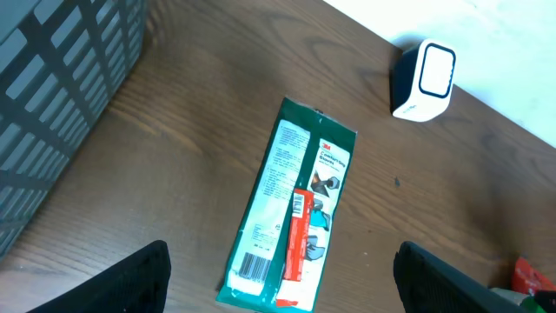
If a level laser beam moves upward across the image from its bottom, which of the white barcode label near (255, 264) or the green pack near (309, 148) does it cross first?
=> the white barcode label
If a waterline drawn on the image rose steadily from its bottom edge, which of the green pack near (309, 148) or the white barcode label near (255, 264) would it reach last?
=> the green pack
